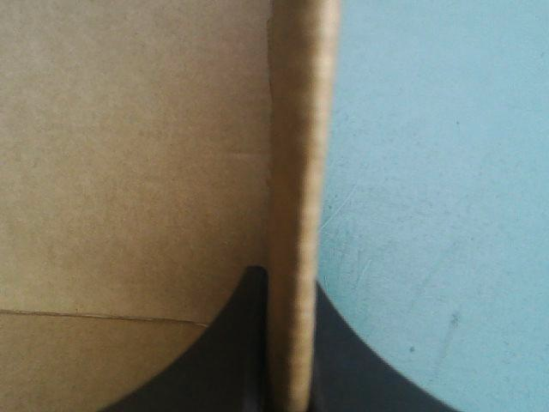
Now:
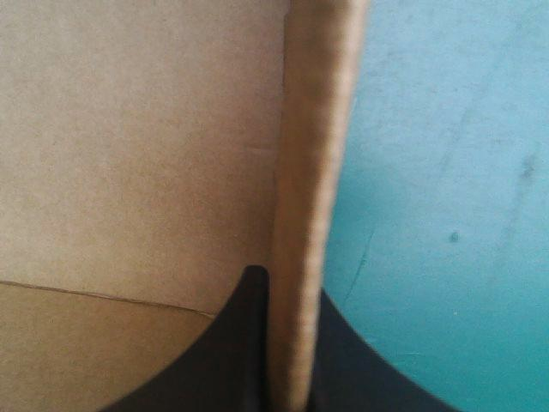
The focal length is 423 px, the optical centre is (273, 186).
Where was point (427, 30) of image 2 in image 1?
[408, 235]
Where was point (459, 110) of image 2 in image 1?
[421, 278]
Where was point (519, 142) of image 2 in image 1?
[451, 303]
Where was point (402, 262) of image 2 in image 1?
hidden
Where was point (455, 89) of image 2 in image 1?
[420, 267]
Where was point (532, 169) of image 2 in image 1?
[457, 319]
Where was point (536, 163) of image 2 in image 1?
[459, 316]
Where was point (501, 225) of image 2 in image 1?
[439, 348]
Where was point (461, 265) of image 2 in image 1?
[414, 368]
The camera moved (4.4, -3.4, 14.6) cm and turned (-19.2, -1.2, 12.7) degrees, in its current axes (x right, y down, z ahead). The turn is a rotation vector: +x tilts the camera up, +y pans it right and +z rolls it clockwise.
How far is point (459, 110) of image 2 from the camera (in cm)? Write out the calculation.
Match in image 1: (421, 278)
Lens distortion: small
Corrected for the turn = (421, 278) rotated by (19.2, 1.2, -12.7) degrees = (431, 100)
Disparity in x = 431 − 459 = -28 px
Pixels from centre = 431 − 273 = 158 px
Depth = (focal length × move right − pixels from centre × move ahead) / disparity = (423 × 4.4 − 158 × 14.6) / (-28) = (1861.2 − 2306.8) / (-28) = -445.6 / (-28) = 15.9 cm
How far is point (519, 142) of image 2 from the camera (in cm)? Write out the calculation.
Match in image 1: (451, 303)
Lens distortion: small
Corrected for the turn = (451, 303) rotated by (19.2, 1.2, -12.7) degrees = (464, 118)
Disparity in x = 464 − 519 = -55 px
Pixels from centre = 464 − 273 = 191 px
Depth = (focal length × move right − pixels from centre × move ahead) / disparity = (423 × 4.4 − 191 × 14.6) / (-55) = (1861.2 − 2788.6) / (-55) = -927.4 / (-55) = 16.9 cm
